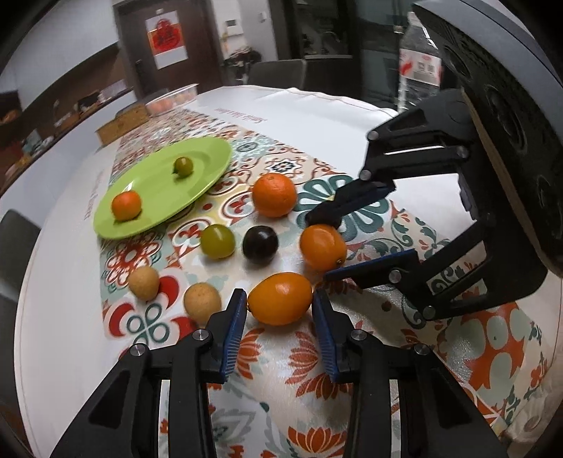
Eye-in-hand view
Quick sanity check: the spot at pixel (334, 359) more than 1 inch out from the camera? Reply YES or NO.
YES
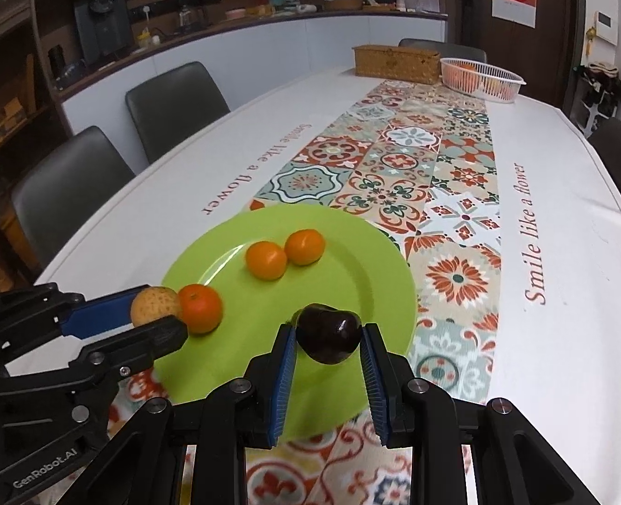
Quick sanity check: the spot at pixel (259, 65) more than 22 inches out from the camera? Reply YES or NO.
YES
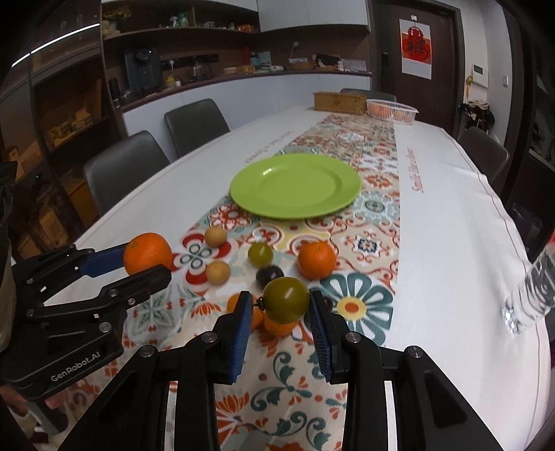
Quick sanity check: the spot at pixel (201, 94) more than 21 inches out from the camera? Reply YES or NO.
YES
